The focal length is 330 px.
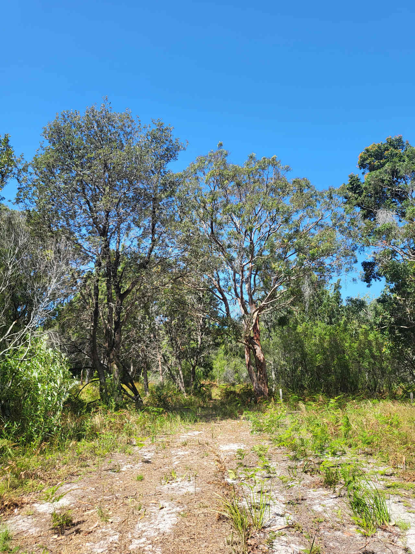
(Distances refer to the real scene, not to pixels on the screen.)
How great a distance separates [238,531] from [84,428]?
19.0 feet

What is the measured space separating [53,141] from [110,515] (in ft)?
34.8

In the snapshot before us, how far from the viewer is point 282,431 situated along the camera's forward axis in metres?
7.89

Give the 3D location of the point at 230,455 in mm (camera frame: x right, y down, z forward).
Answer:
(446, 3482, 6461)

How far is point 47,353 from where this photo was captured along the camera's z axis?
24.9ft

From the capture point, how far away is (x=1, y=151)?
9898 mm

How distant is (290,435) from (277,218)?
30.8ft

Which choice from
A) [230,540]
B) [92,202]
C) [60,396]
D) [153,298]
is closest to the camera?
[230,540]

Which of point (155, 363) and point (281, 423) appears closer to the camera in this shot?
point (281, 423)

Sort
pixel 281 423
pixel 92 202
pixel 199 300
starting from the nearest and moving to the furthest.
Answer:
pixel 281 423, pixel 92 202, pixel 199 300

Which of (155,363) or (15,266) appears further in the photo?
(155,363)

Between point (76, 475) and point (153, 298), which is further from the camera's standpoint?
point (153, 298)

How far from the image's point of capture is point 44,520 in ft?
13.2

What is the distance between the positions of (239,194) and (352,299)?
8.58 meters

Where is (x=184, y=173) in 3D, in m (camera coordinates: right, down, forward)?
(-0.93, -4.19, 13.46)

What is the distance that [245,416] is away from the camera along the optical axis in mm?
11203

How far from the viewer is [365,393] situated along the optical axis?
48.2ft

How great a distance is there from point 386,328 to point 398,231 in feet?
14.7

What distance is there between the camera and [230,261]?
45.4ft

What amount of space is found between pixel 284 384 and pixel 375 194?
1122cm

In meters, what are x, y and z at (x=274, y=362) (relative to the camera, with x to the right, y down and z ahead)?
(3.97, 5.07, 19.77)

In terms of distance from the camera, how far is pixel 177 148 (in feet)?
40.2

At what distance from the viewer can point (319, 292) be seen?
14.1 m
